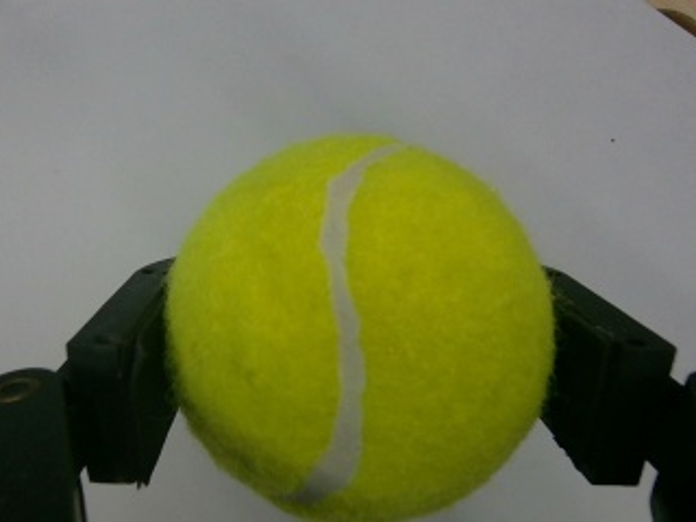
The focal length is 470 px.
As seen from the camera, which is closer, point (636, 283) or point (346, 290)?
point (346, 290)

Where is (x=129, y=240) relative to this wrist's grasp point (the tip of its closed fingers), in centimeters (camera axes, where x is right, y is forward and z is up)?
(-8.4, 6.4, 1.4)

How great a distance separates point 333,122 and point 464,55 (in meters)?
0.07

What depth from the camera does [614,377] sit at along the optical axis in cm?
7.2

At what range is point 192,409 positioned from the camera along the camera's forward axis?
69 millimetres

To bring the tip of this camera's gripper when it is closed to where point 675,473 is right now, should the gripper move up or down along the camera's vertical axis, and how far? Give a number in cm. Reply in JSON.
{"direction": "down", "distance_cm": 2.3}

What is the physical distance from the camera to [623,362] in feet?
0.23

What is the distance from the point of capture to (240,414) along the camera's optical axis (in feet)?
0.21

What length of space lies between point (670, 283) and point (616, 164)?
0.05m

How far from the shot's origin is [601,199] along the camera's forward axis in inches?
8.05

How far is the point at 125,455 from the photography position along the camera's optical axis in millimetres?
67

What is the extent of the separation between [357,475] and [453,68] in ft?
0.62

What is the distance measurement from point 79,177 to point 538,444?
20.3 centimetres

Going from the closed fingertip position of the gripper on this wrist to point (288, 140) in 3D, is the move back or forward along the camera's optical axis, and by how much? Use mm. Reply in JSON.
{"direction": "forward", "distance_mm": 81}

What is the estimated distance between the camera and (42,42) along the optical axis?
189 mm

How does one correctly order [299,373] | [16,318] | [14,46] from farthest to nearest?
[14,46] → [16,318] → [299,373]

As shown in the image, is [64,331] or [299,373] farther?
[64,331]

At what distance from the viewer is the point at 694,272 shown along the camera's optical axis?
20.2 centimetres

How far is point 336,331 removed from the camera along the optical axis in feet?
0.20

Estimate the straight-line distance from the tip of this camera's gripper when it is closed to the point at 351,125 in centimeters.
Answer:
10.6

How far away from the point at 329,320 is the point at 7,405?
0.142 feet

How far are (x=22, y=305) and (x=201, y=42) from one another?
0.13 metres

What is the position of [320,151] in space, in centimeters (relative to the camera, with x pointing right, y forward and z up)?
(-0.4, 7.2, 1.7)

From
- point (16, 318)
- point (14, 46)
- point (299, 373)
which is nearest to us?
point (299, 373)

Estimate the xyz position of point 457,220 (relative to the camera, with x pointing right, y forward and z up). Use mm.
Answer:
(15, 68, 6)

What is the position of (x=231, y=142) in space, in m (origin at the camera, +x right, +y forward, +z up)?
(-0.048, 0.190, 0.049)

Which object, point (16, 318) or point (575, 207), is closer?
point (16, 318)
